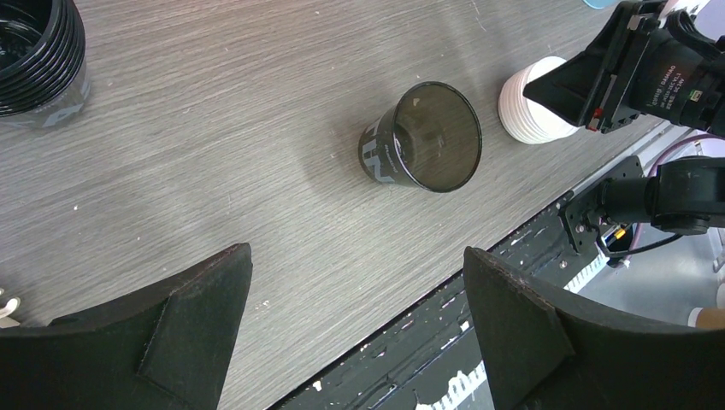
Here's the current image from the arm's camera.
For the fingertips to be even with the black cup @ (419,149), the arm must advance 198 mm.
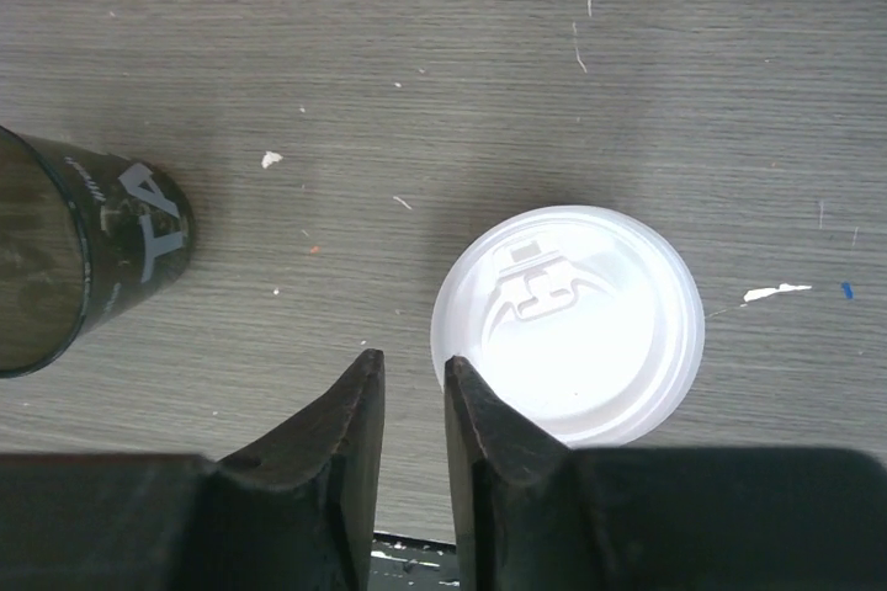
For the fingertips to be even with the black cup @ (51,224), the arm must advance 103 mm.
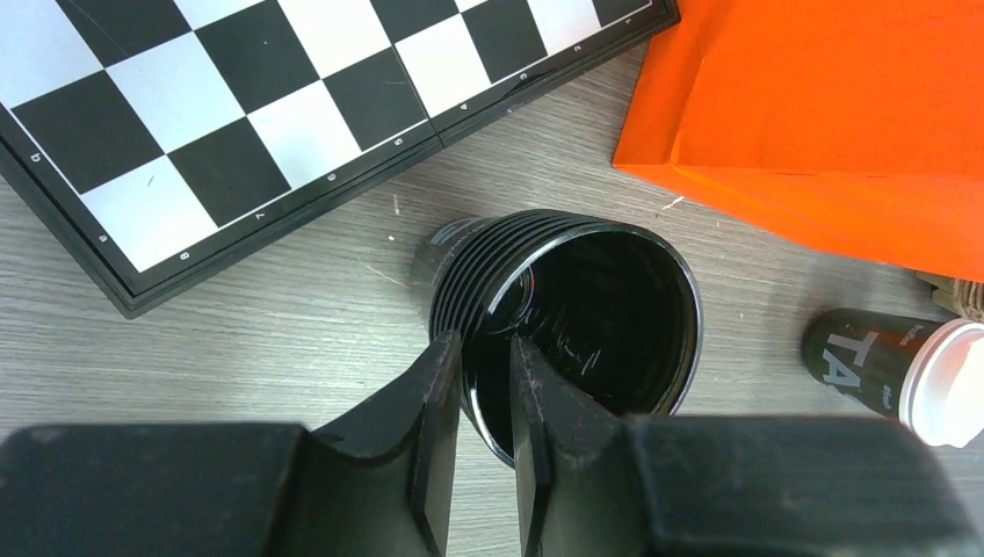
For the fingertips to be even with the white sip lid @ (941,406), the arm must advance 60 mm.
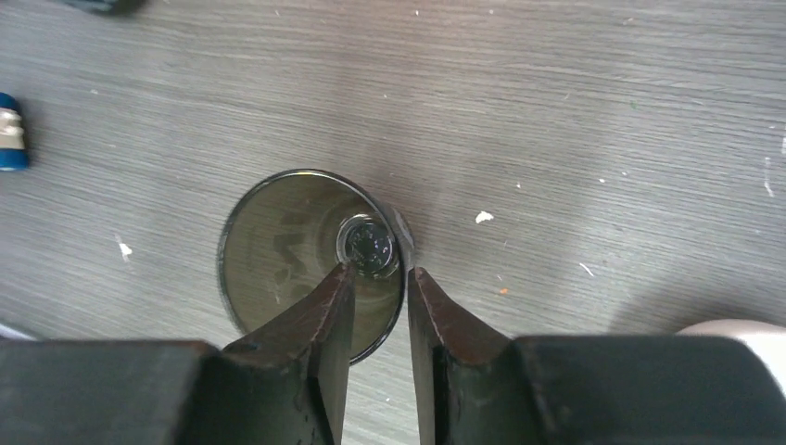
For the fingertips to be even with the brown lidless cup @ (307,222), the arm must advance 55 mm.
